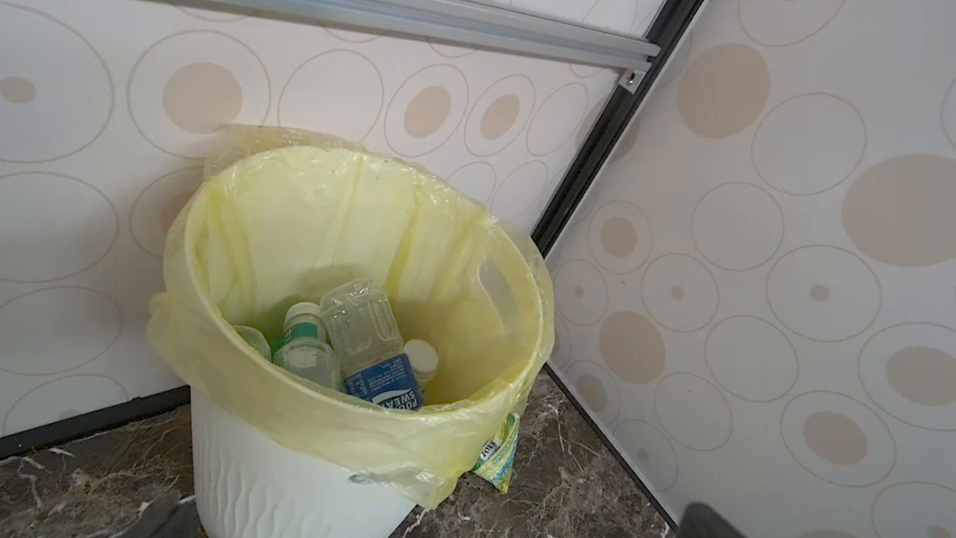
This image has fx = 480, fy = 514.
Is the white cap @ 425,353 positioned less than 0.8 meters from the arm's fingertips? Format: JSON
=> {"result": true}
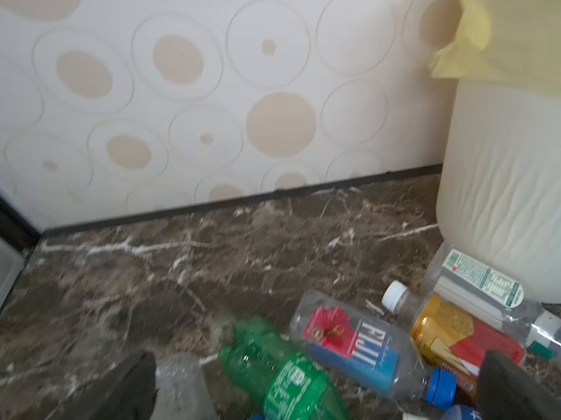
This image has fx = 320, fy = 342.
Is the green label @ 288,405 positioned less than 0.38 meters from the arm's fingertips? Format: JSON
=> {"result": true}
